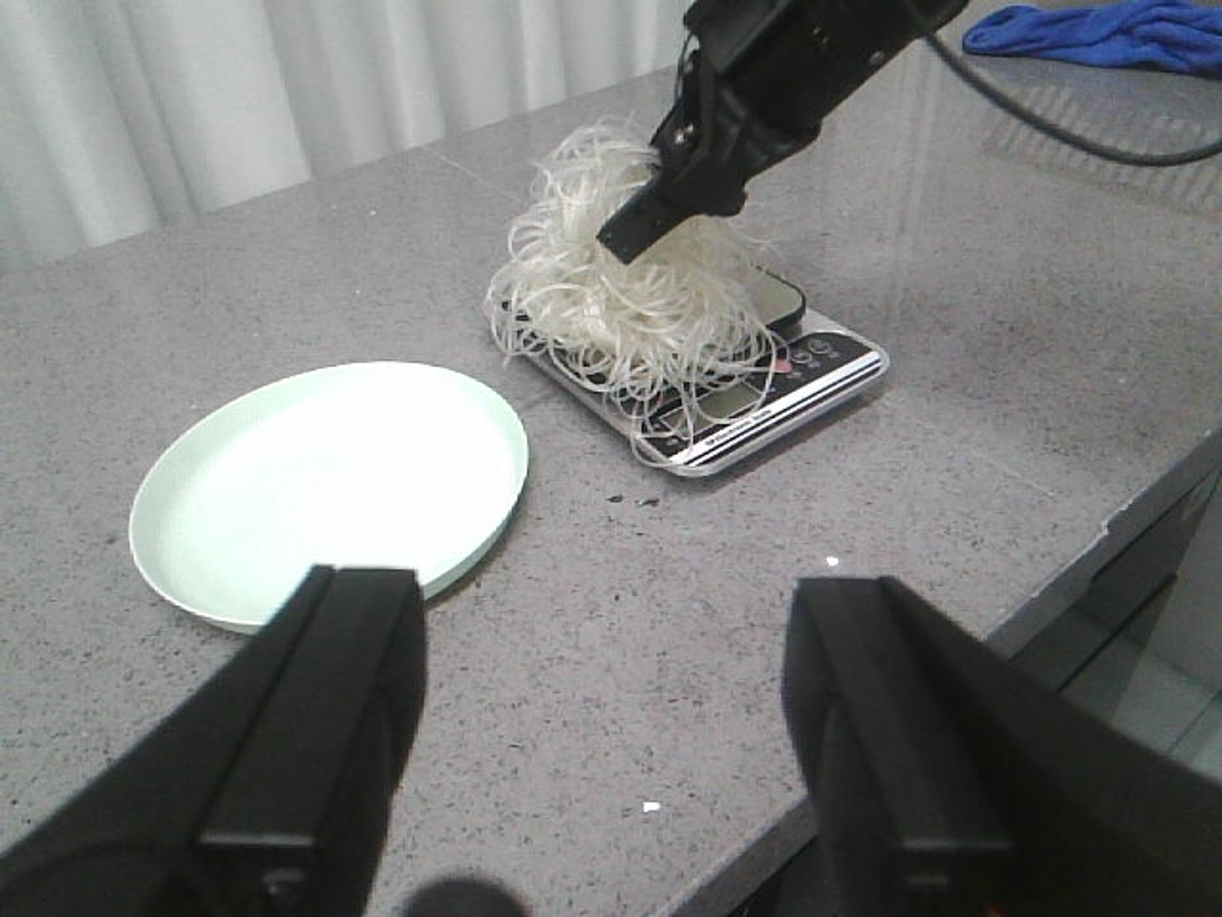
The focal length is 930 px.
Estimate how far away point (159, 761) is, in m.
0.08
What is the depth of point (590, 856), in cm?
31.5
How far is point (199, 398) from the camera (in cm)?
53.9
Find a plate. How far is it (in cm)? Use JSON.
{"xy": [358, 463], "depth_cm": 47.5}
